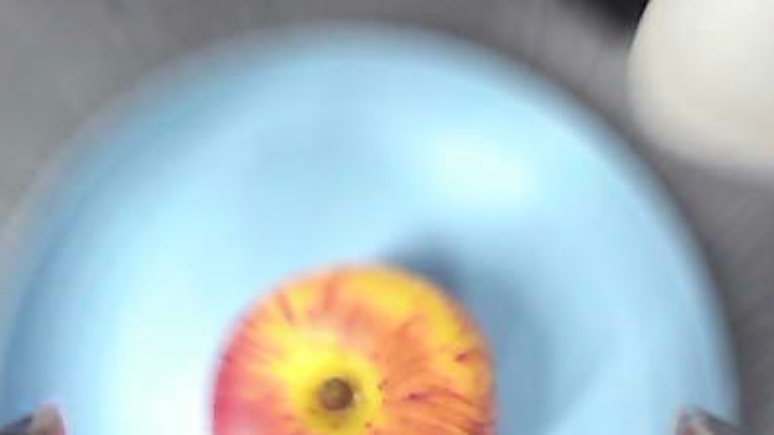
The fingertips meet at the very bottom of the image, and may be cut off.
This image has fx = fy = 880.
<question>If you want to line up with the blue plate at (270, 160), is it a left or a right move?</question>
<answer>With respect to the fingers, the blue plate is located on the left.</answer>
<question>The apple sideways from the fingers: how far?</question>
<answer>The horizontal offset in the image from the tool tip to the apple is 0.5 cm left.</answer>
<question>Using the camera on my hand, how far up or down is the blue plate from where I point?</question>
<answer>The up/down offset of the blue plate from the tool axis, in the gripper's own frame, is 0.8 cm up.</answer>
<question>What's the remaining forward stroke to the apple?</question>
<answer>The along-axis distance from the fingertips to the apple works out to 4.8 cm.</answer>
